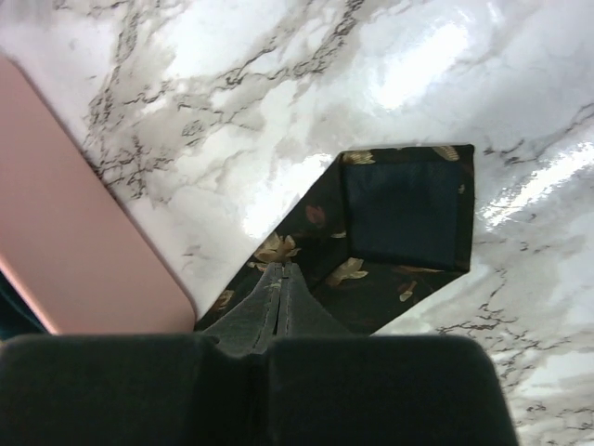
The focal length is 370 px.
depth at the spot at pixel (496, 274):
0.170 m.
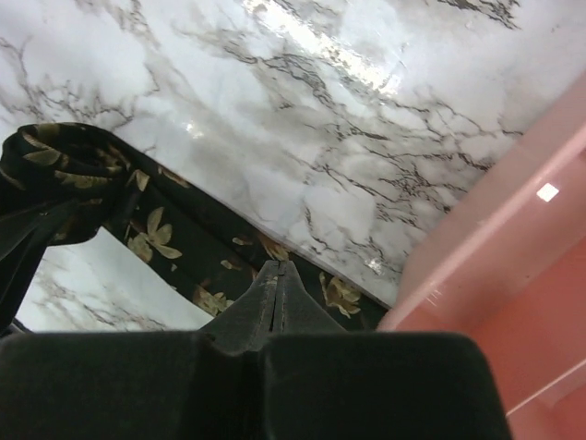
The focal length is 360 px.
depth at the spot at pixel (161, 91):
0.223 m.
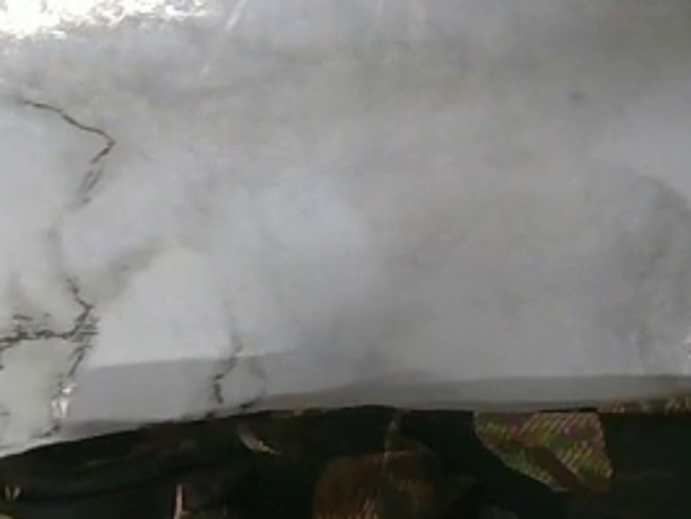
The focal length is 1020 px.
depth at the spot at pixel (297, 499):
0.139 m.
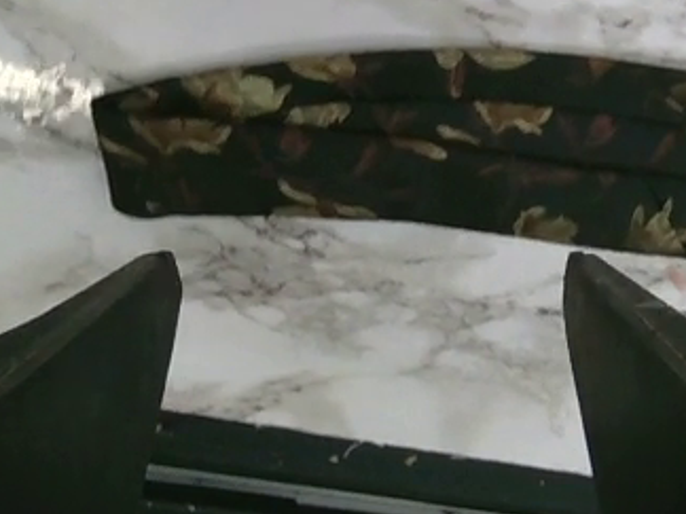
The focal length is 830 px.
depth at the spot at pixel (653, 13):
0.265 m.
